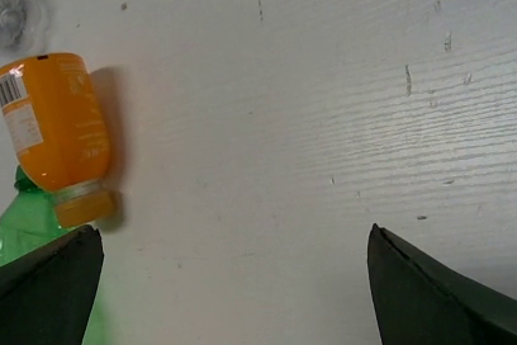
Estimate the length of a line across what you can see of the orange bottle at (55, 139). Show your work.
Actual span ~ 6.2 cm
Opposite edges: (16, 153), (104, 124)
Apparent span = sqrt((104 - 16)**2 + (153 - 124)**2) = 93 px
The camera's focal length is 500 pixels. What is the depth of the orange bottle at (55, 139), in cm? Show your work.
Distance = focal length * actual span / apparent span = 500 * 6.2 / 93 = 33.3 cm
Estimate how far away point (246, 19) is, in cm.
30.5
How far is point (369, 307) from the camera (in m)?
0.257
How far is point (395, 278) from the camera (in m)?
0.124
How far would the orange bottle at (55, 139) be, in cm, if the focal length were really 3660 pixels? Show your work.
Distance = focal length * actual span / apparent span = 3660 * 6.2 / 93 = 244.0 cm
